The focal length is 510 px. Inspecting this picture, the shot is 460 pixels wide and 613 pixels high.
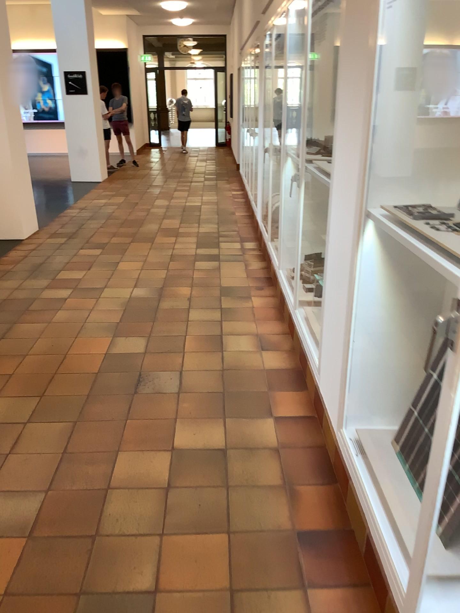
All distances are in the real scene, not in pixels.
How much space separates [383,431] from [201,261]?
309 cm

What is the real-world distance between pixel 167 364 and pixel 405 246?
1.98m

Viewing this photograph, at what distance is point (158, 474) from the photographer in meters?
2.25

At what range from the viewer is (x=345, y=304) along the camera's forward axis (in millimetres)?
2068

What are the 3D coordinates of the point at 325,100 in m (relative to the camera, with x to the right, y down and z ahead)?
(0.71, -1.47, 3.76)

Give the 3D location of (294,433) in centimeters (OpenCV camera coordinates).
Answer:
(33, 66, 253)

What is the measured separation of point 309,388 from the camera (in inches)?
115

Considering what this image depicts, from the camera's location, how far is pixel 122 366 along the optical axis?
318 centimetres

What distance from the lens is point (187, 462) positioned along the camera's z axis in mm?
2330

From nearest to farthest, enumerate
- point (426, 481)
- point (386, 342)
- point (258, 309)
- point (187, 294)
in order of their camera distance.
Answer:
point (426, 481) → point (386, 342) → point (258, 309) → point (187, 294)

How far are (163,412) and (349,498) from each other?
3.59 feet

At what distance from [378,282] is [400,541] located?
3.12 feet

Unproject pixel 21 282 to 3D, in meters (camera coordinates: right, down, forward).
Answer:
(-1.82, -0.15, 4.49)

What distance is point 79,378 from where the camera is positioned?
304 cm

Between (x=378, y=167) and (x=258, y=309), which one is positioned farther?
(x=258, y=309)

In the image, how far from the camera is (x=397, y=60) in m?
1.75

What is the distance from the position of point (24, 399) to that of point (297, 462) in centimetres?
153

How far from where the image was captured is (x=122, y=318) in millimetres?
3844

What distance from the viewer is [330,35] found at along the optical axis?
142 inches

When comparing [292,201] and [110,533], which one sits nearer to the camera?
[110,533]

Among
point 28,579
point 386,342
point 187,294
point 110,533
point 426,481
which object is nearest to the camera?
point 426,481

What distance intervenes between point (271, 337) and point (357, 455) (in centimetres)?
155

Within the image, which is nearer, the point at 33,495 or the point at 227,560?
the point at 227,560
